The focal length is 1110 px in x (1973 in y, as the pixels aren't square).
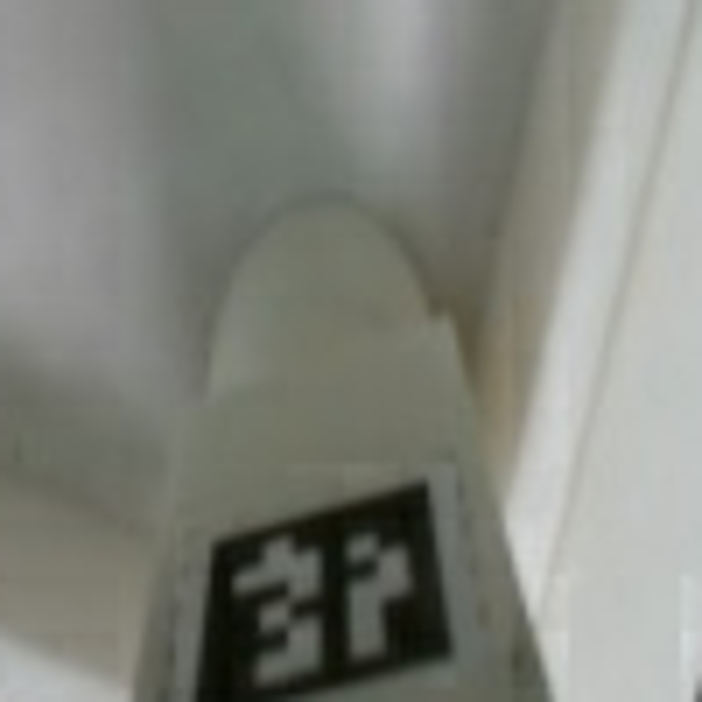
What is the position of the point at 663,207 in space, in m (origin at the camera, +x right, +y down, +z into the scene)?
(0.035, -0.009, 0.131)

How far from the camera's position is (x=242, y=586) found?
0.302 feet

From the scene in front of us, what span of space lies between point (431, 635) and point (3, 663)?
3.05 inches

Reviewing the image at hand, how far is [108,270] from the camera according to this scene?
0.156 m

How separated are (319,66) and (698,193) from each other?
0.164 ft

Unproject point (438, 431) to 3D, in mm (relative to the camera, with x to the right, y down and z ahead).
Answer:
(8, 4, 105)

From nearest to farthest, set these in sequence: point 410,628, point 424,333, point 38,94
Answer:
point 410,628 → point 424,333 → point 38,94

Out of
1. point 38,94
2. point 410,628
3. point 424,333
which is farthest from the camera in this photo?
point 38,94

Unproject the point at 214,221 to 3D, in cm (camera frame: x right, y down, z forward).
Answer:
(-1.9, -1.0, 15.5)

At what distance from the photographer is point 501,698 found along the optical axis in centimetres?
7.5

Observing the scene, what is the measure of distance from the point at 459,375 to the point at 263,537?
0.086ft

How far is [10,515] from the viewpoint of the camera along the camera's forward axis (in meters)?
0.156

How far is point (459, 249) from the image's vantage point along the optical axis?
0.520 feet

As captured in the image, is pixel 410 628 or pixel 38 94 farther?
pixel 38 94

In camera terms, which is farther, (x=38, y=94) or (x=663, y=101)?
(x=38, y=94)

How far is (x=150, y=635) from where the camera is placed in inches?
3.49

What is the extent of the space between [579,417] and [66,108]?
0.072 metres

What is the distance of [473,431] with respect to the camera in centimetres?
10.4

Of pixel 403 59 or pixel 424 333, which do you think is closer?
pixel 424 333

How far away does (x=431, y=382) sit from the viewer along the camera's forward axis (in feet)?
0.371

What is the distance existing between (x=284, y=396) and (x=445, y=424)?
0.065ft

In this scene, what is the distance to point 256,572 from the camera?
93 mm
